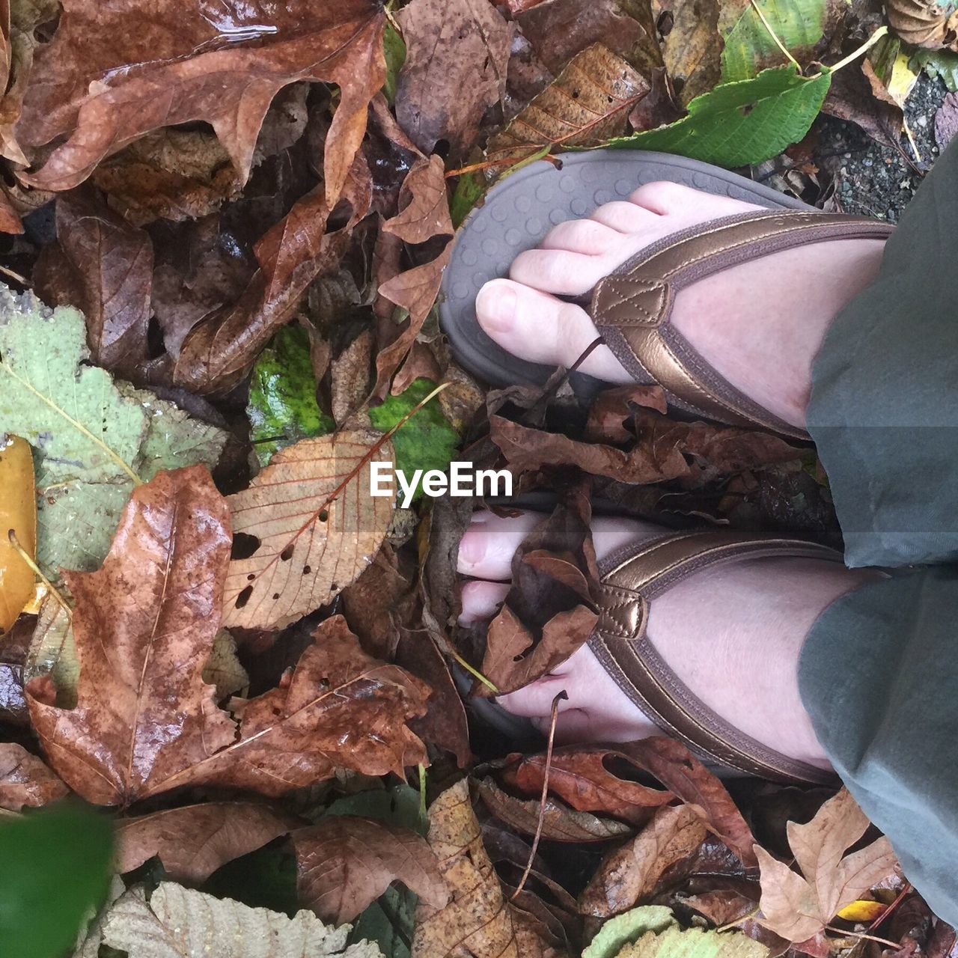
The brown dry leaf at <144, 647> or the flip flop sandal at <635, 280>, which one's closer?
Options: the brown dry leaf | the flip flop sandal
the brown dry leaf
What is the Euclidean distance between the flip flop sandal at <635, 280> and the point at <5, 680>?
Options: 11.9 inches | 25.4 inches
11.9 inches
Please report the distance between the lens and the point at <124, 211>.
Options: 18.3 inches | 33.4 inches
18.3 inches
